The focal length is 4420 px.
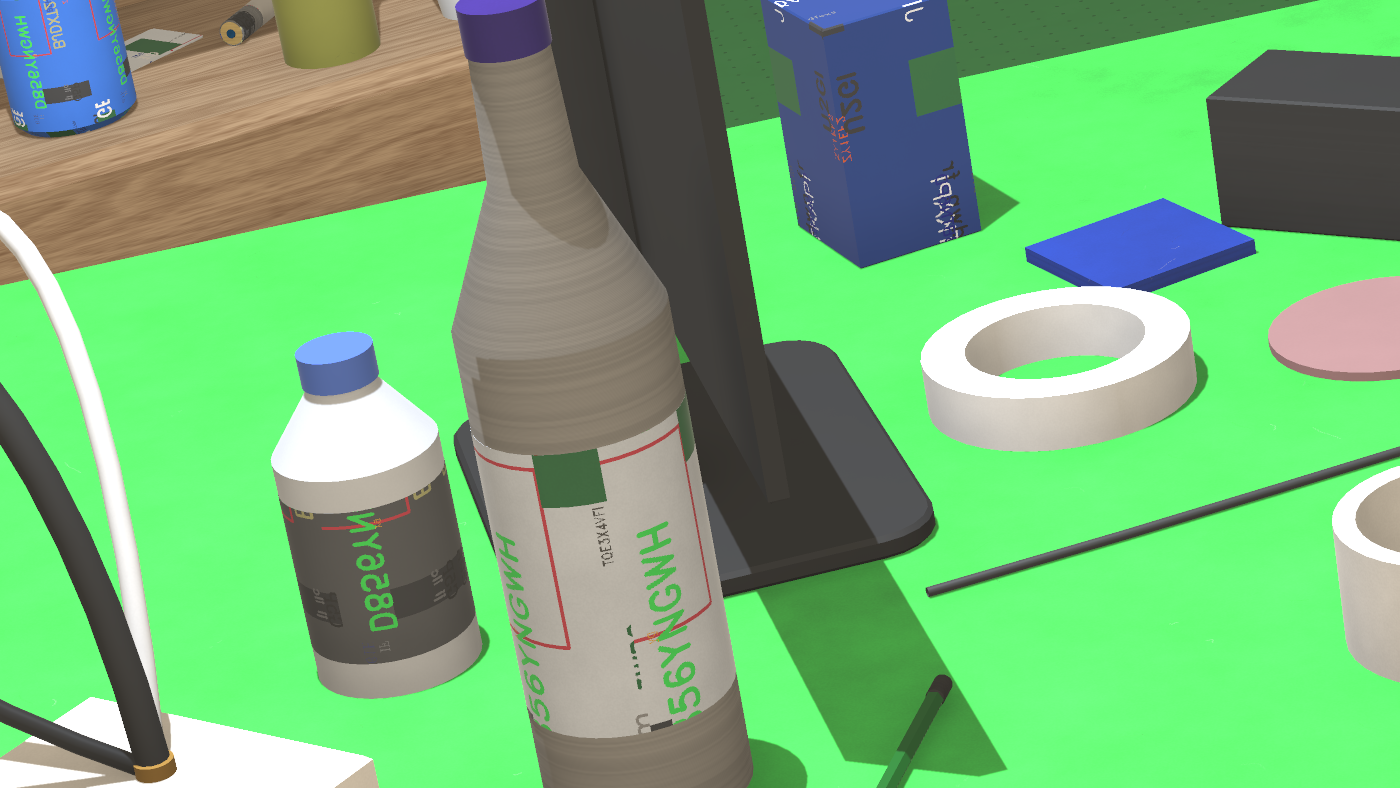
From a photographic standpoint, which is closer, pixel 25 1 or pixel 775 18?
pixel 775 18

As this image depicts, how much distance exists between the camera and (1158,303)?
6.106 ft

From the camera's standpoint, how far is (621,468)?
1.508 m

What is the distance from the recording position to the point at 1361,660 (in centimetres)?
158.8

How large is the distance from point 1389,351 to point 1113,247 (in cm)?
18.3

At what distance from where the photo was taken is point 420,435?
1.675 metres

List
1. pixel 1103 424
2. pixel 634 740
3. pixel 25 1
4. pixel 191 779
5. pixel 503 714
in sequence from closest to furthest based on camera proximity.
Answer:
1. pixel 191 779
2. pixel 634 740
3. pixel 503 714
4. pixel 1103 424
5. pixel 25 1

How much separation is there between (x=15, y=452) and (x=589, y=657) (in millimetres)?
221

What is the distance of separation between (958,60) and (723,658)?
3.119 metres

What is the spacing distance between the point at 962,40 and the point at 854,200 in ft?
8.898

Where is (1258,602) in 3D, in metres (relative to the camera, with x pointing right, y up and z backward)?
(0.208, -0.078, -1.648)

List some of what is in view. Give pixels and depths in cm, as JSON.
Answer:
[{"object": "bottle", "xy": [372, 529], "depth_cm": 166.7}]

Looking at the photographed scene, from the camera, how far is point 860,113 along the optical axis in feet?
6.532

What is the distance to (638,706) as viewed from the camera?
60.68 inches

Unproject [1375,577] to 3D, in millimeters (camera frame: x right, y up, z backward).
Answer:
(239, -65, -1561)

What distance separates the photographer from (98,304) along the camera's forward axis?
7.009 feet

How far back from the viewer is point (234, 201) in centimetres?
320.4

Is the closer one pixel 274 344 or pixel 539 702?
pixel 539 702
